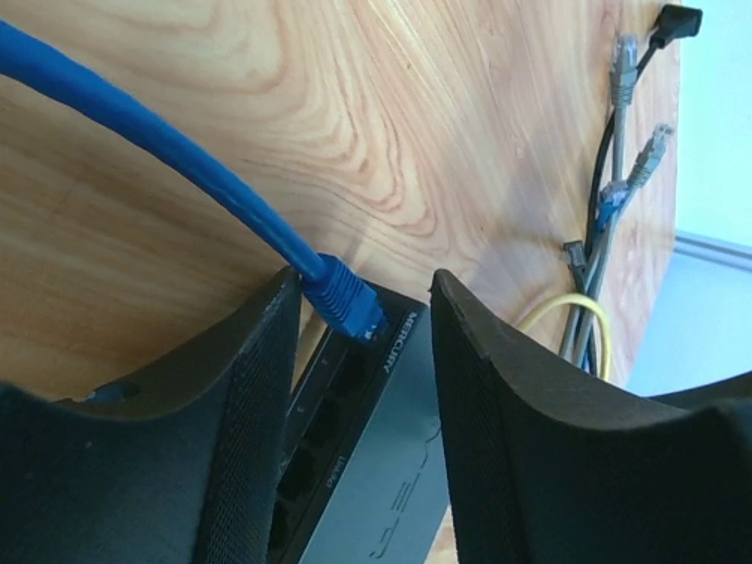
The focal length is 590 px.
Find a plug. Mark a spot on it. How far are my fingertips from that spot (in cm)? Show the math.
Where the fingertips would meet: at (362, 291), depth ≈ 14.9 cm
Plug: at (677, 20), depth ≈ 40.1 cm
Forward = object depth − fingertip depth = 40.1 − 14.9 = 25.2 cm
Right of the fingertips ≈ 21.6 cm
Down from the fingertips ≈ -15.2 cm
Distance = √(forward² + right² + down²) = √(25.2² + 21.6² + (-15.2)²) = 36.5 cm
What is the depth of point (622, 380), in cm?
79.9
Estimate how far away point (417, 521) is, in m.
0.201
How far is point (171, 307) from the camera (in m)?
0.121
